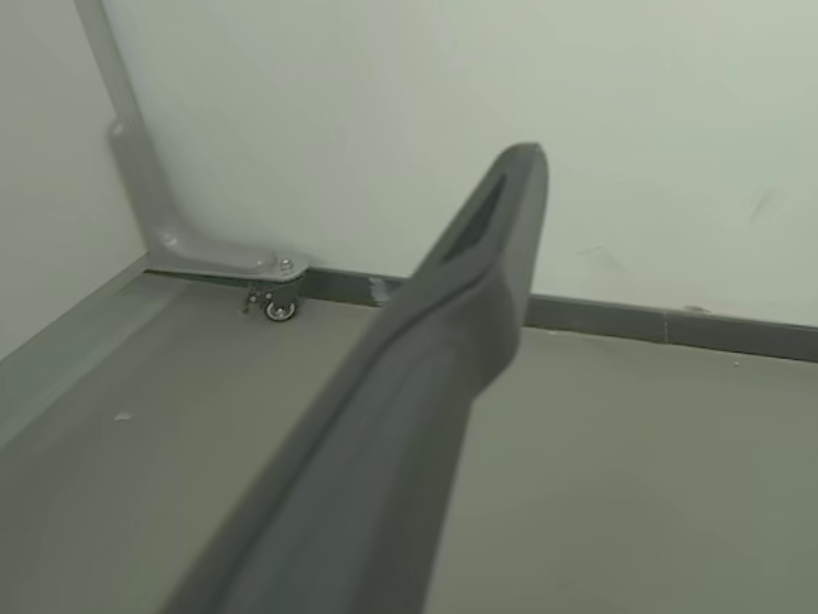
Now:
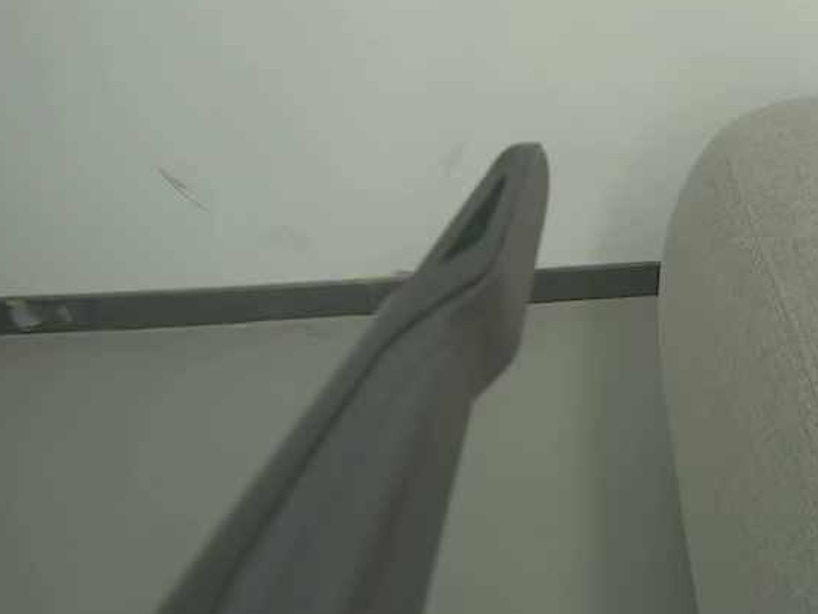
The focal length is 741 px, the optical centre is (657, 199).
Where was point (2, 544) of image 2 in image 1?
hidden
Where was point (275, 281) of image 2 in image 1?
[582, 297]
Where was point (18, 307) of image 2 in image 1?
[377, 283]
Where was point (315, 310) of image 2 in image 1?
[612, 329]
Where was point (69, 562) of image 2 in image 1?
hidden
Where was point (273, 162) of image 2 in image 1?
[602, 191]
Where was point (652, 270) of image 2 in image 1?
out of view
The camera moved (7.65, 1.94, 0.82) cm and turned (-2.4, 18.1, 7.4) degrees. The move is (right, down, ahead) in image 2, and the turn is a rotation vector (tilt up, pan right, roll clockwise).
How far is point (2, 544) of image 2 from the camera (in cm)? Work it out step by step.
In image 1: hidden, so can't triangulate
Depth ≈ 60.7 cm
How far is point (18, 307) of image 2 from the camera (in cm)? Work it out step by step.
In image 1: (377, 283)
Lens distortion: too large to triangulate
Depth ≈ 79.8 cm
